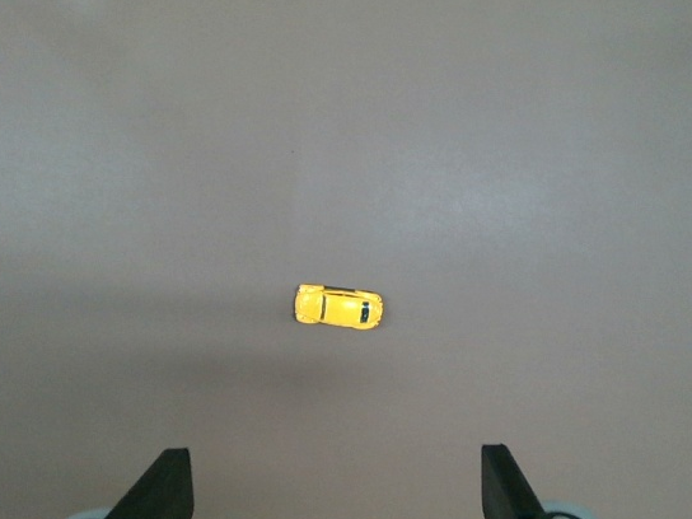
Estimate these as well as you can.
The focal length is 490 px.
1. Depth reading at the spot at (307, 76)?
about 605 mm
2. Report the depth value at the car seen at (339, 305).
about 572 mm
3. What distance separates the car seen at (339, 305) from the spot at (229, 43)?
about 345 mm
4. Could you estimate how far the spot at (354, 433) is from the camera?
about 620 mm
5. What distance is the spot at (352, 428) from the camera at?
about 620 mm
